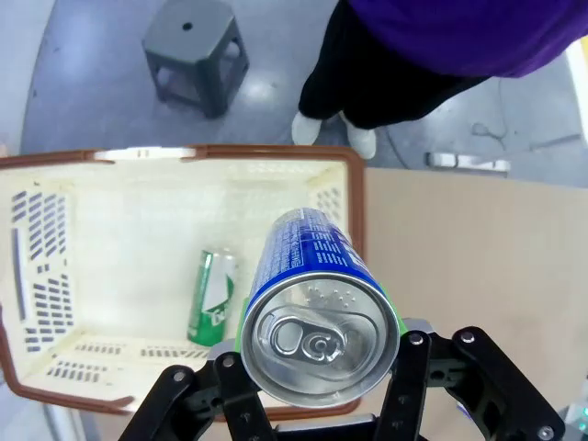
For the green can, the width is 0.048 m.
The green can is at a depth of 0.416 m.
